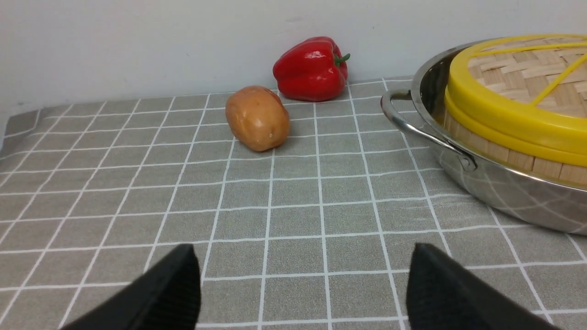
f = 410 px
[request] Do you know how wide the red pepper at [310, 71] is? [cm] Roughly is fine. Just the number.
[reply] 9
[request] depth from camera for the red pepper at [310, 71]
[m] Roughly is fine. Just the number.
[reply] 0.49
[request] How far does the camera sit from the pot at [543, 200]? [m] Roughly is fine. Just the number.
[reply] 0.28
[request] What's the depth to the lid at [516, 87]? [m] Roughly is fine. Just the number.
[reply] 0.30
